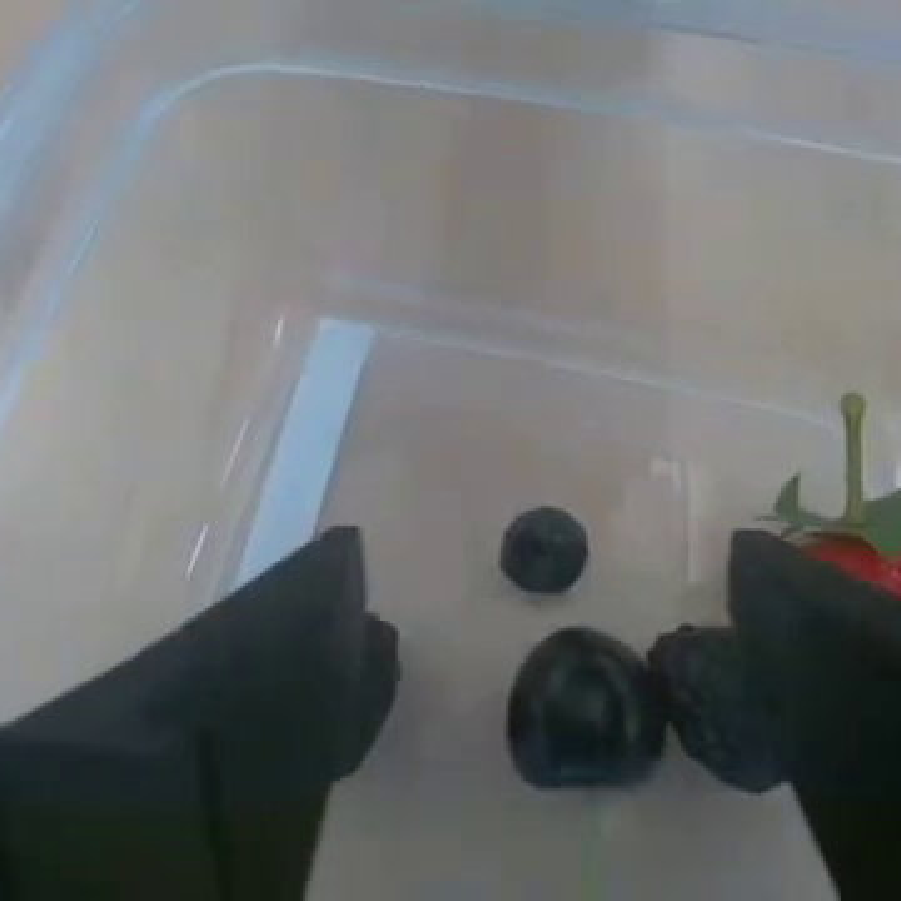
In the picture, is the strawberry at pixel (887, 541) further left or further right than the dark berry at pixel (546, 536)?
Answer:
right
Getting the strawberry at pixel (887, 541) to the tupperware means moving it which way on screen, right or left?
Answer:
left
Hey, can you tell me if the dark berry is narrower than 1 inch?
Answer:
Yep.
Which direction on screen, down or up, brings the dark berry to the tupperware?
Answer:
up
